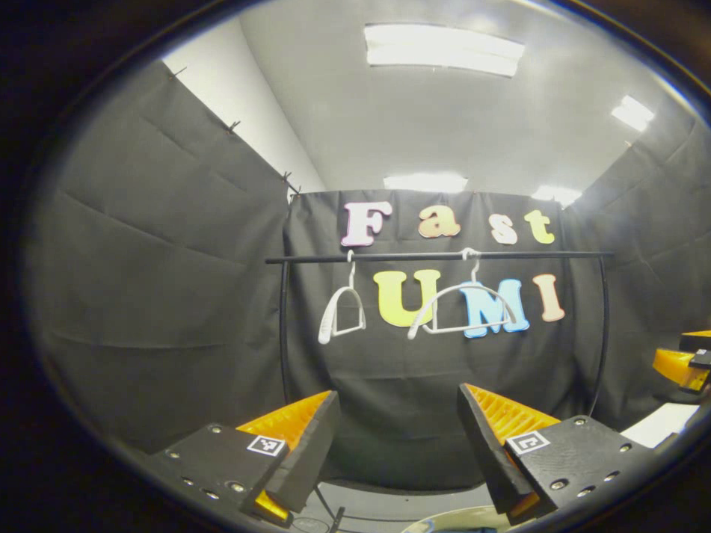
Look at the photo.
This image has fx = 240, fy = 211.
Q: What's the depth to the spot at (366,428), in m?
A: 0.888 meters
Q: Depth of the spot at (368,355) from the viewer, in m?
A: 1.040 meters
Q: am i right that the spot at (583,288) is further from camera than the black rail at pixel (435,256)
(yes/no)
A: Yes
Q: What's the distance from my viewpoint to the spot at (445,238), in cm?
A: 125.4 centimeters
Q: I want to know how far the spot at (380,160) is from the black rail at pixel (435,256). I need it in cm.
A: 241.6 centimeters
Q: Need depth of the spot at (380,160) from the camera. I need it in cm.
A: 251.4 centimeters
